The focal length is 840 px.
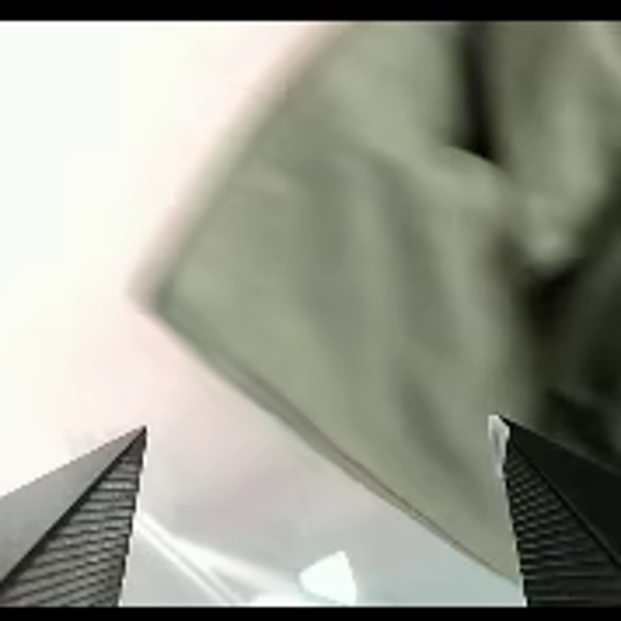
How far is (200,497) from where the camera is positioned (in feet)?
0.781

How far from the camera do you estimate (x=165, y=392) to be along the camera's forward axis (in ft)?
0.736

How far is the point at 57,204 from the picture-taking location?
19.7 cm

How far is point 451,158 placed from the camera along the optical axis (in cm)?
26.7

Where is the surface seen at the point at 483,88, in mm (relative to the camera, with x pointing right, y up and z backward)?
(56, 72, -271)

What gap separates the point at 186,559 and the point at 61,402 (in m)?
0.064

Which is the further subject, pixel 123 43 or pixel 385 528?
pixel 385 528

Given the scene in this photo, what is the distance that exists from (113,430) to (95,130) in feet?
0.248

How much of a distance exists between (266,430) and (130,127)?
96 mm

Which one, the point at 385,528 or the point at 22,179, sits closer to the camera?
the point at 22,179

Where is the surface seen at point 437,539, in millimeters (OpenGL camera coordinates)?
(47, -84, -307)

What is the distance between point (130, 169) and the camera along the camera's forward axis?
20.6cm

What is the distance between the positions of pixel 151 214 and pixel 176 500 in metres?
0.081

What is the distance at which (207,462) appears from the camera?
23.7cm

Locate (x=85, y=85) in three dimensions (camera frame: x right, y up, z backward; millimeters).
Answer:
(-52, 52, -195)

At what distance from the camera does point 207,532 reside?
0.795 feet

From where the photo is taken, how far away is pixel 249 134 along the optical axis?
0.223 metres

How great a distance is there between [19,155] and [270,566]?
0.145 meters

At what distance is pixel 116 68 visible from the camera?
7.82 inches

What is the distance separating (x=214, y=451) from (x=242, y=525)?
1.09 inches
